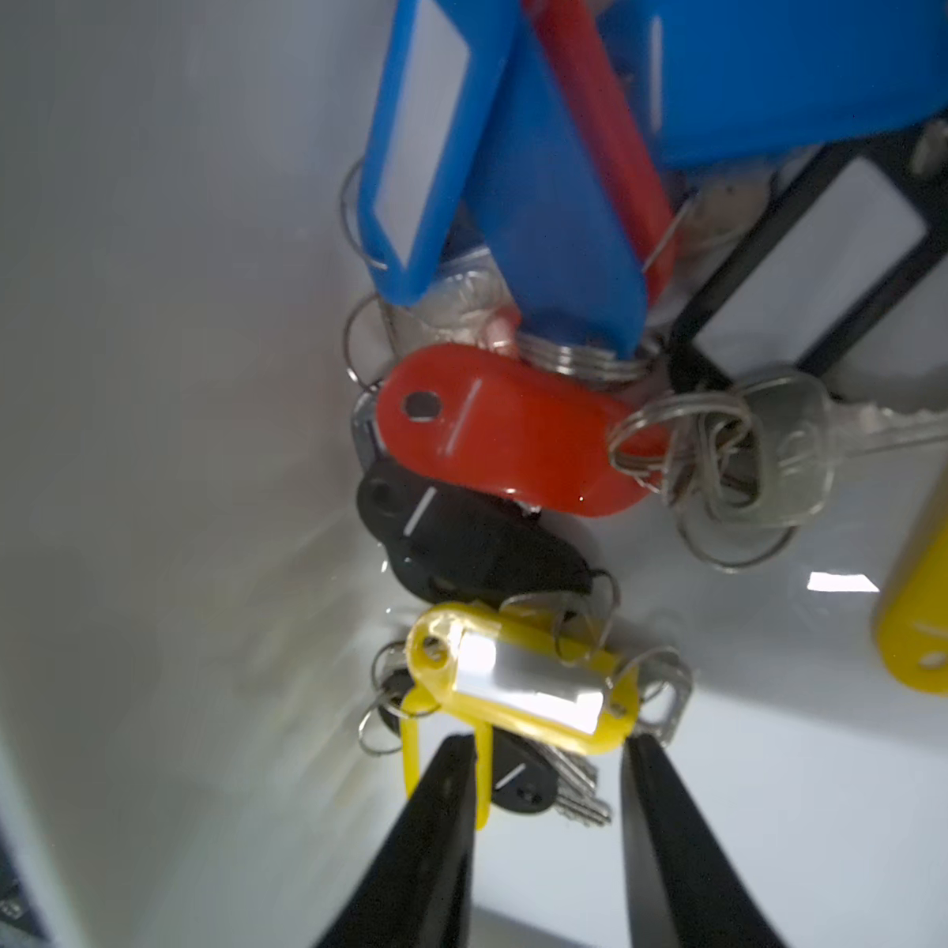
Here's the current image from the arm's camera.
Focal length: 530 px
Is it correct to say that the black tag at pixel (524, 784) sits farther from the camera than the keys at pixel (516, 426)?
yes
If the picture were flipped upside down, would the black tag at pixel (524, 784) be above the keys at pixel (516, 426)?
yes
